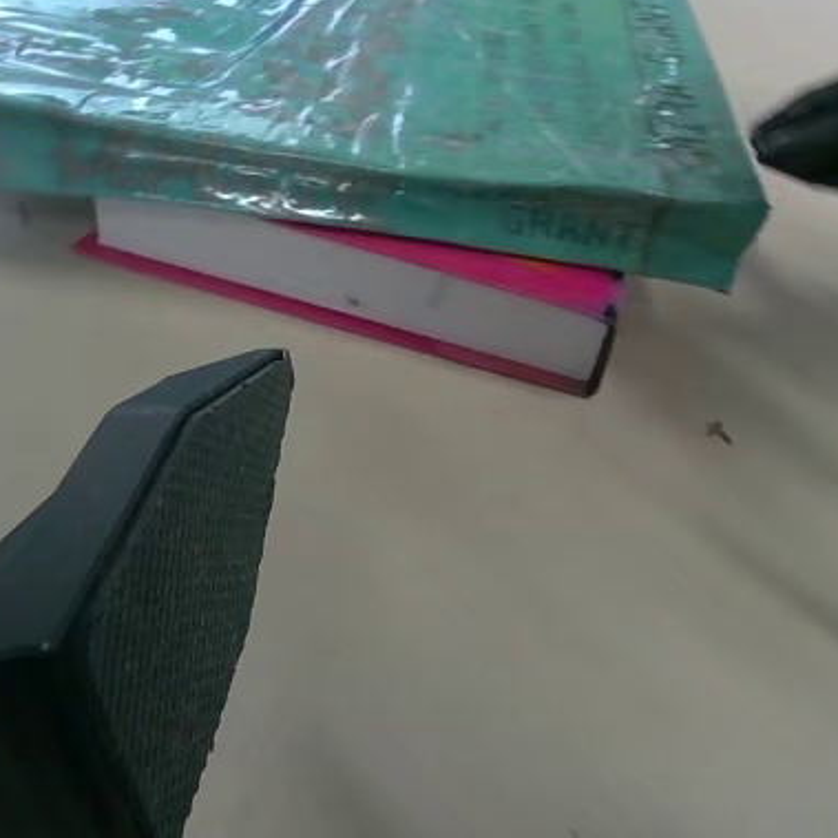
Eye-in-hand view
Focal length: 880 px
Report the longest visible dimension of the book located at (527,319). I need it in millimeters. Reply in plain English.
The estimated length of the book located at (527,319) is 136 millimeters.
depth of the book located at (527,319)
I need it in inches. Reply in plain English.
Seen from the camera, the book located at (527,319) lies at a depth of 8.7 inches.
